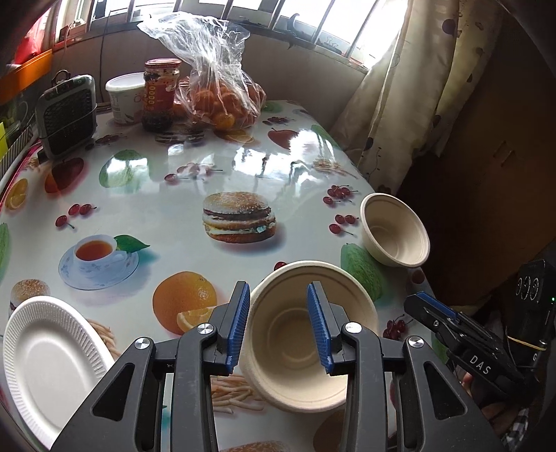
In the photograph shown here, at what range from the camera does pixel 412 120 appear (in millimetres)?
427

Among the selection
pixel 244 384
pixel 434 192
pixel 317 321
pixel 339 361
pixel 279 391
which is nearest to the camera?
pixel 339 361

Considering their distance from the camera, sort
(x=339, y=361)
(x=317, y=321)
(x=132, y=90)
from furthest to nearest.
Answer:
(x=132, y=90) → (x=317, y=321) → (x=339, y=361)

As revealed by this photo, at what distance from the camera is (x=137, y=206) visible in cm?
22.4

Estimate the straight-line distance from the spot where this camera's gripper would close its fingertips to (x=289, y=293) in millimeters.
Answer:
65

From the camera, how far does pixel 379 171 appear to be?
542 millimetres

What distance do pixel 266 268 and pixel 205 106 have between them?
31.7cm

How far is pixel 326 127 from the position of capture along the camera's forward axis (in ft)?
2.399

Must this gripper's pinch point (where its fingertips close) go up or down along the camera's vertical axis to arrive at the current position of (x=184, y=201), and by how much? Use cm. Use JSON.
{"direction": "up", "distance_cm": 7.5}

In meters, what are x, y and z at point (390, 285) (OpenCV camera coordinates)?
(0.168, 0.077, 0.276)

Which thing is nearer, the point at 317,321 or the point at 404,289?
the point at 317,321

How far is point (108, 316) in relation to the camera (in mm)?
145

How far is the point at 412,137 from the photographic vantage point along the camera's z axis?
0.451 m

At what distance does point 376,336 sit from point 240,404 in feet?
0.504

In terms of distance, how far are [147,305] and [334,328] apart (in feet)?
0.575

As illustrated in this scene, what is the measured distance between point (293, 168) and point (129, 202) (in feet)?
0.886

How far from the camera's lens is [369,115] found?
0.599 metres

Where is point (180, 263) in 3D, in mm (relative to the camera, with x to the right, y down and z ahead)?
(-100, 32, 206)

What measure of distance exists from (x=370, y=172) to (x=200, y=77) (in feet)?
1.621

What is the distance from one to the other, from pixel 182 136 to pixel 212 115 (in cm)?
7.0

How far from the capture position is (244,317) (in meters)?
0.098

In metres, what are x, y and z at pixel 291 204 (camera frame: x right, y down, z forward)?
(0.022, -0.042, 0.310)

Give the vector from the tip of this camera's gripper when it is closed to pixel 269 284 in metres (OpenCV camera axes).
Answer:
(-0.006, 0.005, 0.033)

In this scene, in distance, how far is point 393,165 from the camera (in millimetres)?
518

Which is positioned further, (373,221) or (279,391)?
(373,221)

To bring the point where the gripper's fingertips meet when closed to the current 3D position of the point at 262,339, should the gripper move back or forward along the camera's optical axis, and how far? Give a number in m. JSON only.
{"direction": "forward", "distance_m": 0.047}

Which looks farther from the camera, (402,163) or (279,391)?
(402,163)
